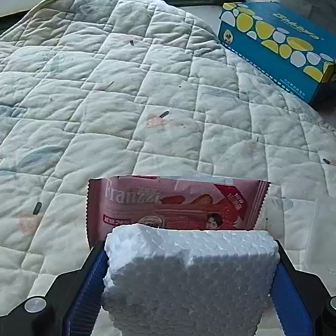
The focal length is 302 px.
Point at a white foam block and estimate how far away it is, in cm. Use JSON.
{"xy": [191, 288], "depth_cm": 9.6}
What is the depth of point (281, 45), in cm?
41.6
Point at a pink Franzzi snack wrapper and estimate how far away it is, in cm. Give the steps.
Position in the image: (181, 207)
Opposite edges: (88, 211), (265, 195)
Size in the image = sqrt((265 - 88)^2 + (211 - 195)^2) = 178 px
Physical size ≈ 13.4 cm
Depth = focal length * physical size / size in the image = 302 * 13.4 / 178 = 22.7 cm
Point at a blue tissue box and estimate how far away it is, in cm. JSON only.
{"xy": [289, 45], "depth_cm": 40.5}
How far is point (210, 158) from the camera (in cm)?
32.2
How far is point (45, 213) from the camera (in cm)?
24.3
